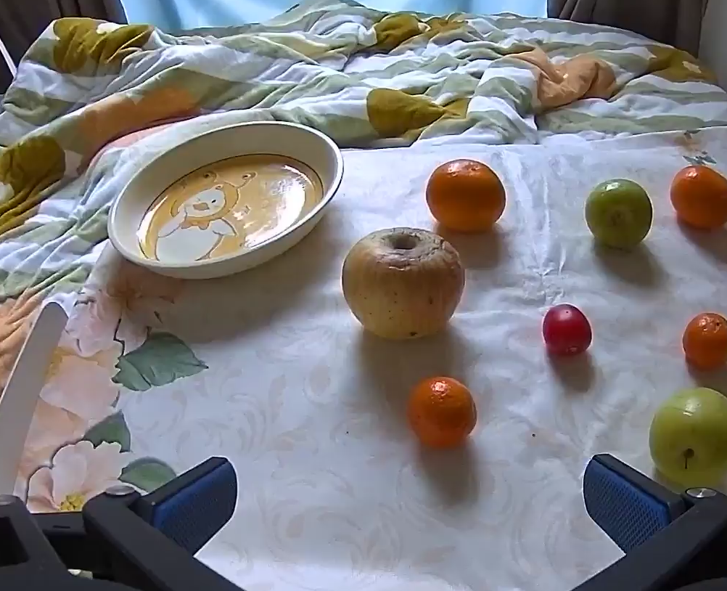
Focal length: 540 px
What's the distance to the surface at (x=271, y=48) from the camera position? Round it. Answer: 95 cm.
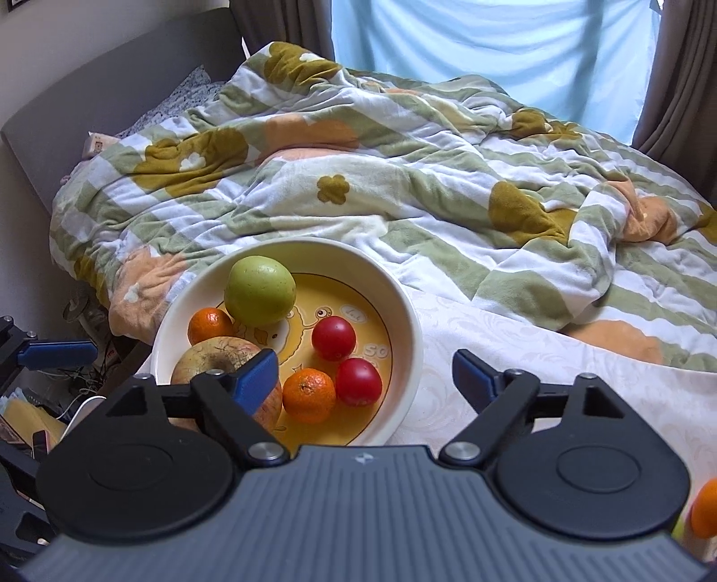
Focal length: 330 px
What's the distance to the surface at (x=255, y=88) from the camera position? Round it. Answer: 83 cm.
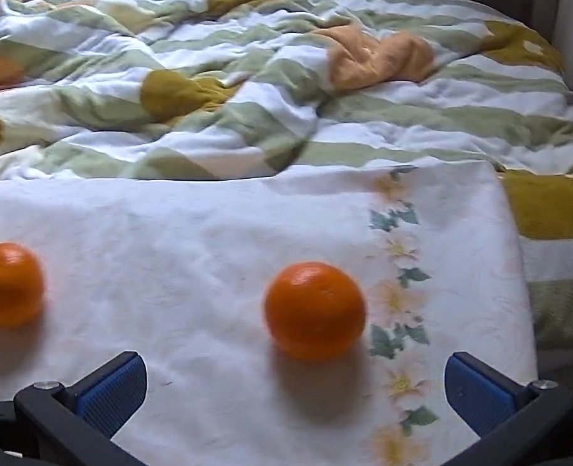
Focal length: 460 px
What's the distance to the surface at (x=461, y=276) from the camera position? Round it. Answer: 29 cm.
